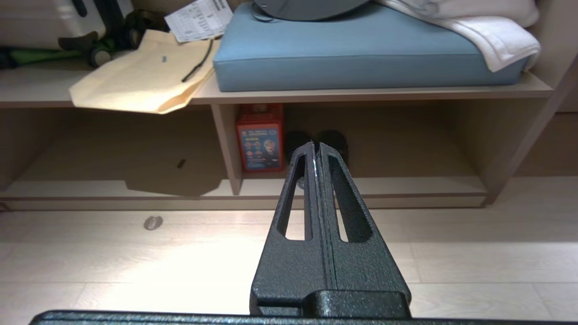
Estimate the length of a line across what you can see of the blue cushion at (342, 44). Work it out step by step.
Physical size ≈ 57.1 cm
Edge pixels: (220, 47), (470, 42)
Size in the image = √((470 - 220)² + (47 - 42)²) = 250 px
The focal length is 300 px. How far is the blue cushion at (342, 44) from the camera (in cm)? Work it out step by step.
Depth = focal length × physical size / size in the image = 300 × 57.1 / 250 = 68.5 cm
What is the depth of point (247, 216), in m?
0.965
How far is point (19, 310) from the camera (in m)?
0.773
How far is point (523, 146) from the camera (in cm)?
78.3
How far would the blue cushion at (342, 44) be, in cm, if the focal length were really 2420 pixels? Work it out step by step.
Depth = focal length × physical size / size in the image = 2420 × 57.1 / 250 = 552.7 cm
